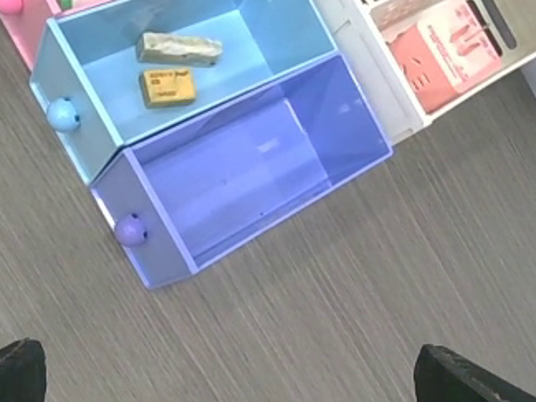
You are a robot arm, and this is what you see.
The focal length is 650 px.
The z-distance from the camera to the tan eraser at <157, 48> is 40.9 centimeters.
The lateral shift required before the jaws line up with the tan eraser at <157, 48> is 5.0 centimeters left.
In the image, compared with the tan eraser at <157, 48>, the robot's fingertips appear lower.
